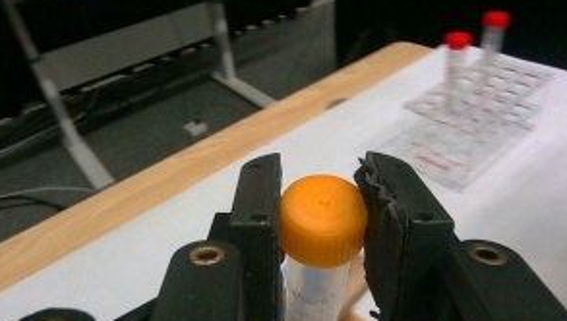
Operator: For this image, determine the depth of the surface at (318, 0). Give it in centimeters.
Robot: Somewhere near 287.7cm.
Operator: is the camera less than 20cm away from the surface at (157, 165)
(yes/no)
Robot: no
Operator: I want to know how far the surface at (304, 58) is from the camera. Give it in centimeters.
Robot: 220.6cm.
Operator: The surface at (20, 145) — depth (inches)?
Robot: Around 69.8in.
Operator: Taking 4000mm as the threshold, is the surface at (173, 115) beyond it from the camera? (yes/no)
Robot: no
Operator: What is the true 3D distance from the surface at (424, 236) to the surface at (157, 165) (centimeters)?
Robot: That's roughly 50.4cm.
